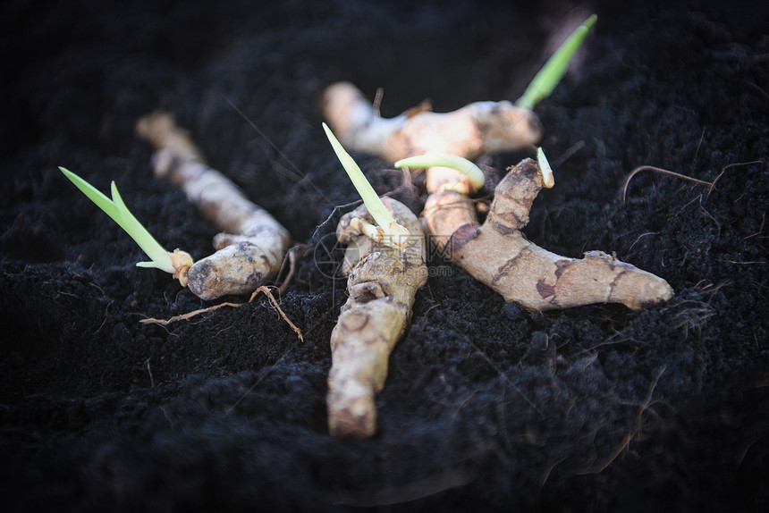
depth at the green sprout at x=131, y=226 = 13 centimetres
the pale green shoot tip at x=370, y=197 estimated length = 3 centimetres
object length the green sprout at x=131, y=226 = 4 centimetres
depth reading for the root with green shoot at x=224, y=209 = 16 centimetres
